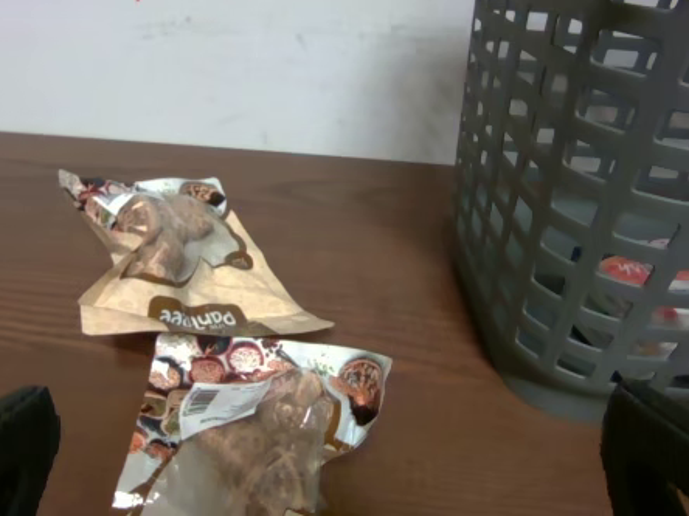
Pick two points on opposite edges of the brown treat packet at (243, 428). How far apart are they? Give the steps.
Actual size ~ 12.1 cm
Opposite edges: (136, 423), (366, 435)
Size in the image = sqrt((366 - 136)**2 + (435 - 423)**2) = 230 px
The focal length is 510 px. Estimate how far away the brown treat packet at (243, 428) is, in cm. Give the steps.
Depth = focal length * actual size / size in the image = 510 * 12.1 / 230 = 26.8 cm
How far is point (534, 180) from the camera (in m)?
0.268
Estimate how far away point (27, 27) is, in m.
0.561
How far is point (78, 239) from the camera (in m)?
0.436
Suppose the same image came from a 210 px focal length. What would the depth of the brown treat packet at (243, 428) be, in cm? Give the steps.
Depth = focal length * actual size / size in the image = 210 * 12.1 / 230 = 11.0 cm
